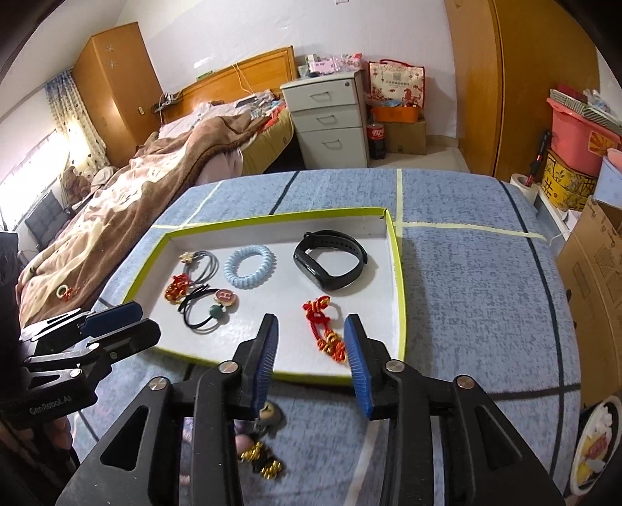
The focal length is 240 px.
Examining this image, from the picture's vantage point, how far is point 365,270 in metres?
0.207

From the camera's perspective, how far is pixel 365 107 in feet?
3.915

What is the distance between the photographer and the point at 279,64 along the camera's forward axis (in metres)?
1.203

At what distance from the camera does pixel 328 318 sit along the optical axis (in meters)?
0.178

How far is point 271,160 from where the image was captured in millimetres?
1105

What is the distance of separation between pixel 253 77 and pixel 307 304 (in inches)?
71.46

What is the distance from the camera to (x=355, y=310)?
184mm

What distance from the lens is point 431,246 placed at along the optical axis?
20.8cm

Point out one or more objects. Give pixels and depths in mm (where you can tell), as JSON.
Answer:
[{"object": "red knotted charm", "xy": [325, 331], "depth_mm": 174}, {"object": "light blue coil hair tie", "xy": [249, 267]}, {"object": "black smart band", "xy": [330, 258]}]

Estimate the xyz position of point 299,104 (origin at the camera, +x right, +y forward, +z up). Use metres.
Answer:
(-0.051, 1.081, 0.834)

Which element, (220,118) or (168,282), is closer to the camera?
(168,282)

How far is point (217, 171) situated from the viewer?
755mm

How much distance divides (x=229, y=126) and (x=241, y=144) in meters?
0.253

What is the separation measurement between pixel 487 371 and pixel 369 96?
60.57 inches

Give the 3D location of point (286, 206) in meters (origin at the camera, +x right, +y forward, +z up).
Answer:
(-0.030, 0.302, 0.070)

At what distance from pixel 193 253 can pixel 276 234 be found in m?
0.124

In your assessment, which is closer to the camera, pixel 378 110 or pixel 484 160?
pixel 484 160

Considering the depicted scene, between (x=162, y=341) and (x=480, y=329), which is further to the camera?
(x=162, y=341)
